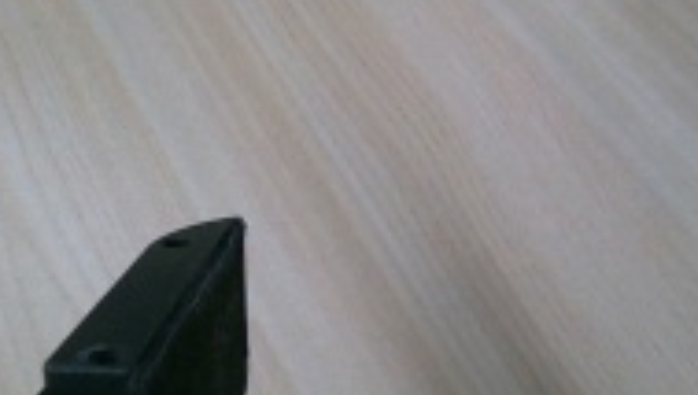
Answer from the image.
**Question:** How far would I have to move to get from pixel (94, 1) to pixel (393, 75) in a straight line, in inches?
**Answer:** My estimate is 3.1 inches.

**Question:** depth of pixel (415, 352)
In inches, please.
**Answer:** 6.3 inches or so.

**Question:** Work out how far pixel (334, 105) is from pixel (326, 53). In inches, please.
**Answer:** roughly 0.5 inches

